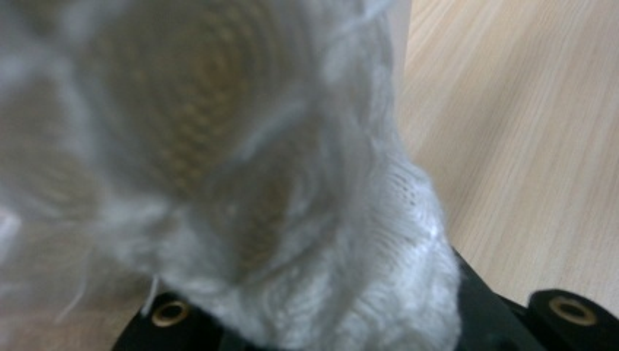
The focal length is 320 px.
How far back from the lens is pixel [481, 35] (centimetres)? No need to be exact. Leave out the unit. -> 22
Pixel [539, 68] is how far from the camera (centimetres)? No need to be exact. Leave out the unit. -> 20
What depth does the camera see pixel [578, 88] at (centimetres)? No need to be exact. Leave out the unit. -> 18
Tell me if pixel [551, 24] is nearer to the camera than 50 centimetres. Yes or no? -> yes
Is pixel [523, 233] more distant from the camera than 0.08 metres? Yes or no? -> yes
